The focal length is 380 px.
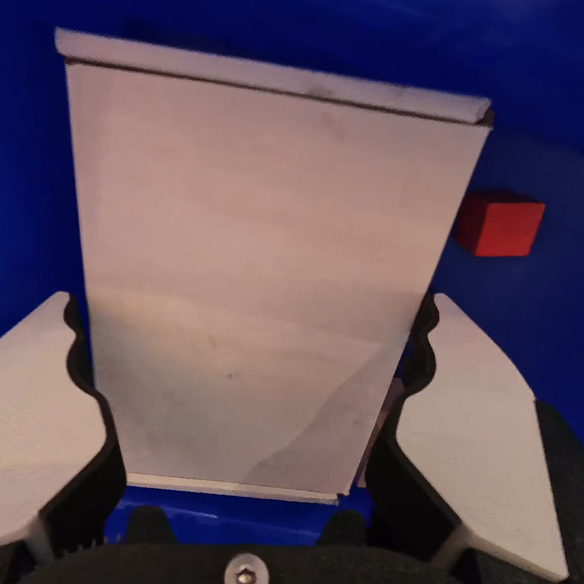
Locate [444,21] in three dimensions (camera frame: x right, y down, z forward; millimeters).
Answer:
(27, -50, 78)

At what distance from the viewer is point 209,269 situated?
0.370 feet

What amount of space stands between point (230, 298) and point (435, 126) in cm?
7.1

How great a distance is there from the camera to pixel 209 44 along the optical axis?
12.8cm

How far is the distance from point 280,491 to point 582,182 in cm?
17.3

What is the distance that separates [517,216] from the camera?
0.149 metres

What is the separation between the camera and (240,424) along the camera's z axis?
0.140 meters

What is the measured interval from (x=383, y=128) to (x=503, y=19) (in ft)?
0.106

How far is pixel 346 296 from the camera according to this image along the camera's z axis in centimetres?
12.1

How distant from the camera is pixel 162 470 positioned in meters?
0.147

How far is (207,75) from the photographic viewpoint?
3.61 inches

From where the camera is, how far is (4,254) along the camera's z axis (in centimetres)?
9.6

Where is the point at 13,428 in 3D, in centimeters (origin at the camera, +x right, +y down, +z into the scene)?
(-5.4, 2.6, 6.6)

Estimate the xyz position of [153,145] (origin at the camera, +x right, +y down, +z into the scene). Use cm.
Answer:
(-3.7, -3.8, 9.7)

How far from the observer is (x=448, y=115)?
3.97 inches
